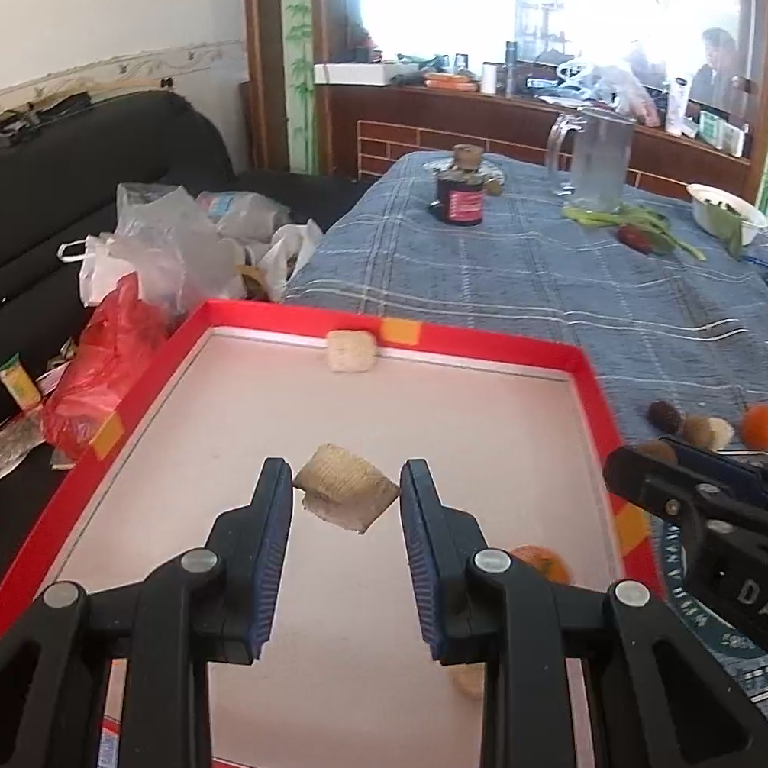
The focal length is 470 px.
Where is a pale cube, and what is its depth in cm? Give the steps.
Pixel: (351, 351)
Endpoints: (324, 351), (379, 351)
Size in the image = 379 − 324 = 55 px
Real size ≈ 3.3 cm
Depth = focal length × real size / size in the image = 470 × 3.3 / 55 = 28.2 cm
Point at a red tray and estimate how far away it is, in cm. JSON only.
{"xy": [137, 399], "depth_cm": 23.4}
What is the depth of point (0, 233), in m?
0.719
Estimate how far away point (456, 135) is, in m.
1.085
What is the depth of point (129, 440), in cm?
22.5
